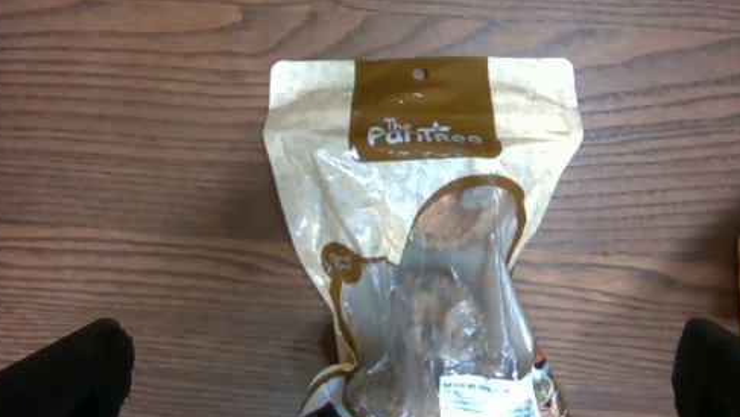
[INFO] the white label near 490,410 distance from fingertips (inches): 6.4
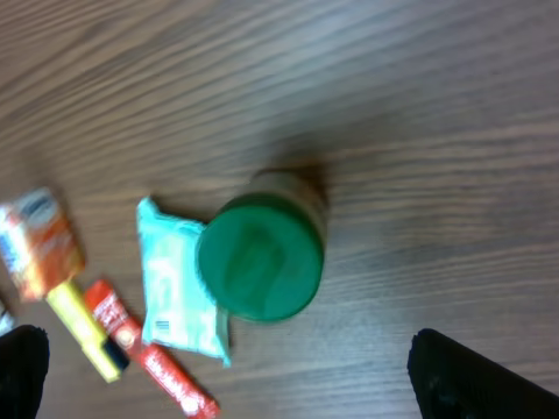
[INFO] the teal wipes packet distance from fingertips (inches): 8.2
